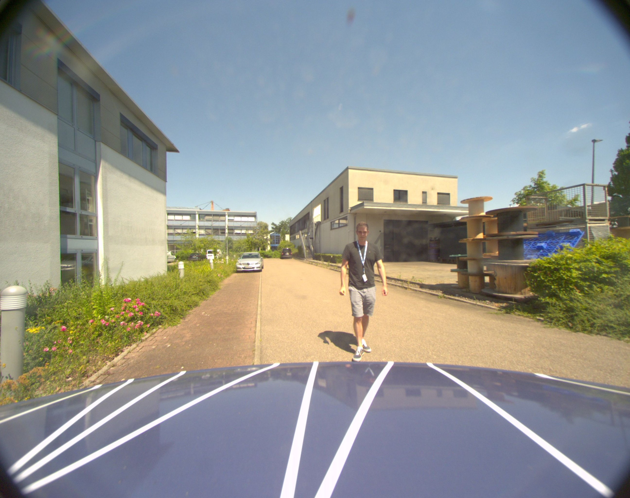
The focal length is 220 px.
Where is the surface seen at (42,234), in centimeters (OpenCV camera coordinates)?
(-870, -55, 704)

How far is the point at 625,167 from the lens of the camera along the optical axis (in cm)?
1280

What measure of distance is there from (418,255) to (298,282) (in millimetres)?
16827

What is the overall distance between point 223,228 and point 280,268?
34687 millimetres

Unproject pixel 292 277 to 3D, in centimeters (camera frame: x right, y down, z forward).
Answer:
(-147, 156, 1344)

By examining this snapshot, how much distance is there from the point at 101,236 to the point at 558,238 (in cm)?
1600

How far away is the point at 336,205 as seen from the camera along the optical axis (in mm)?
24211

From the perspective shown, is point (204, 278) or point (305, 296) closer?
point (305, 296)

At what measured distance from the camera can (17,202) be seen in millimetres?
6354

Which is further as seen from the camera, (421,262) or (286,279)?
(421,262)

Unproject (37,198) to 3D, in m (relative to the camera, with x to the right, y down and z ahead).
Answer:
(-8.71, -1.65, 6.92)

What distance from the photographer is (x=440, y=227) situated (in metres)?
23.1

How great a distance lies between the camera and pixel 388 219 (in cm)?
2176

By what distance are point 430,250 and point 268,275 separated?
1684cm

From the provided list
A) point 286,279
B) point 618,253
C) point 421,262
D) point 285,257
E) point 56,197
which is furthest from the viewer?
point 285,257

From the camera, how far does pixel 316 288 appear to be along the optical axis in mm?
9433

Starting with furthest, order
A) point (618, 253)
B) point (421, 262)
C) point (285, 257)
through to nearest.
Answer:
point (285, 257), point (421, 262), point (618, 253)

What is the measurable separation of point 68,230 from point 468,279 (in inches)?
567

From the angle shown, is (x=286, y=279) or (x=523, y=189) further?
(x=523, y=189)

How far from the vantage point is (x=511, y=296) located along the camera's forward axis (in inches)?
214

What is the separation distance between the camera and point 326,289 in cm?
907

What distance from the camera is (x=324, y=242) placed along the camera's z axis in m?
29.5

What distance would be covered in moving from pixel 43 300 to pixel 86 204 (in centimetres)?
730
